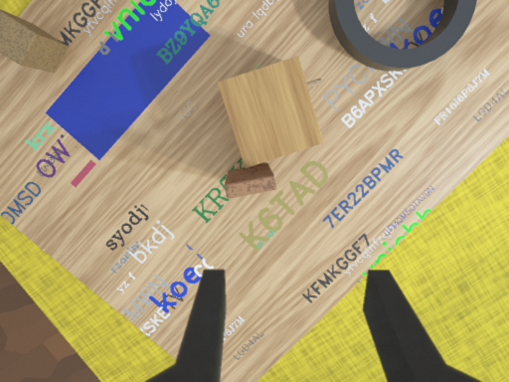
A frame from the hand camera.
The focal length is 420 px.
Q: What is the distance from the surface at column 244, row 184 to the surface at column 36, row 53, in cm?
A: 16.7
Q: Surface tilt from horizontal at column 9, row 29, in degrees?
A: 0
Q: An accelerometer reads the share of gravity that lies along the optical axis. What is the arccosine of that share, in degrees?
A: 10
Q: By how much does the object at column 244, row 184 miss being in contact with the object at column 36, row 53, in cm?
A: 15.3
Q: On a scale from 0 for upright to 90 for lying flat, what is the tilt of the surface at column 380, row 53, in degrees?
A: 90
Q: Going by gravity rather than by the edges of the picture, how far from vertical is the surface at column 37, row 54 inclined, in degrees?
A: 0
